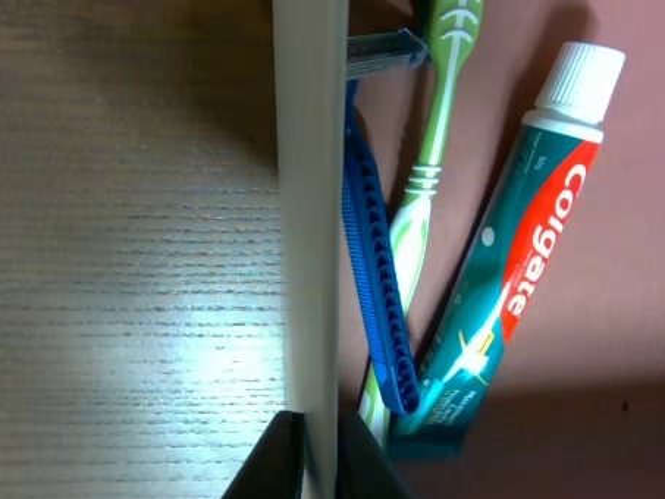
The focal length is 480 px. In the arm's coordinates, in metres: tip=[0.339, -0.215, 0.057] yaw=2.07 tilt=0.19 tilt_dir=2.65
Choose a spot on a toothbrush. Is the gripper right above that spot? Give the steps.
Toothbrush: pixel (452, 27)
Going straight down, the gripper lands at: (273, 297)
Offset right in the picture ≈ 0.049 m
Offset up in the picture ≈ 0.081 m
Picture right, in the arm's axes = (cos(yaw), sin(yaw)) = (cos(2.07), sin(2.07)) = (-0.479, 0.878)
Picture up, in the arm's axes = (-sin(yaw), cos(yaw)) = (-0.878, -0.479)
Move = offset right × picture right + offset up × picture up = 0.049 × (-0.479, 0.878) + 0.081 × (-0.878, -0.479) = (-0.095, 0.004) m
New position = tip + move = (0.339, -0.215) + (-0.095, 0.004) = (0.244, -0.211) m
Length of the move = √((-0.095)² + 0.004²) = 0.095 m
Lined up (within 0.02 m)? 0.095 ≥ 0.02, so no
